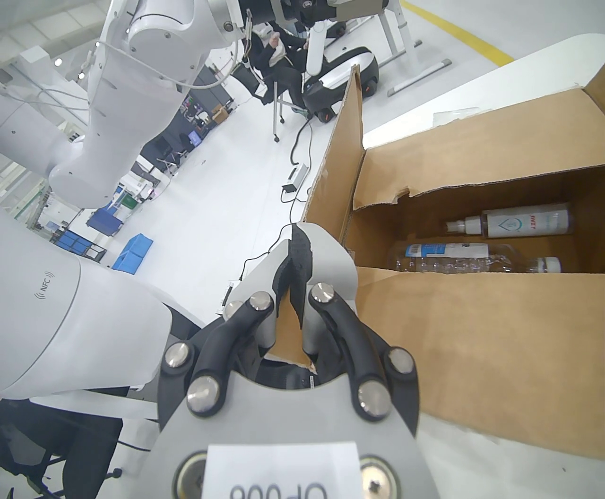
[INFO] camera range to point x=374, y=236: 30.7 centimetres
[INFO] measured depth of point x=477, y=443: 20.4 centimetres
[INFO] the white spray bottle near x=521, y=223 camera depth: 25.7 centimetres
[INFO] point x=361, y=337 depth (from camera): 7.1 centimetres
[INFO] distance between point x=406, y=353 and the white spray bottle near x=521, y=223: 31.6 centimetres
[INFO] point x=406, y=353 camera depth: 7.0 centimetres
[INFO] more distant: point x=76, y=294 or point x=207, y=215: Point x=207, y=215
